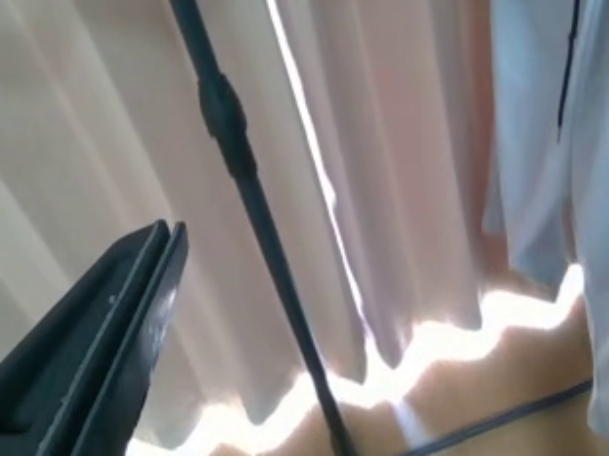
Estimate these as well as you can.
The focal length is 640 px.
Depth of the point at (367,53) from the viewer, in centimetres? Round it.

79 cm

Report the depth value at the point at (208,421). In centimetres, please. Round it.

115 cm

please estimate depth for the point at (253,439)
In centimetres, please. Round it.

117 cm

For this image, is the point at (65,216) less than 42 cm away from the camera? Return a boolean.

false

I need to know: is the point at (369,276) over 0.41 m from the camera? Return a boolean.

true

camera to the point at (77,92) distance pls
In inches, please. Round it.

29 in

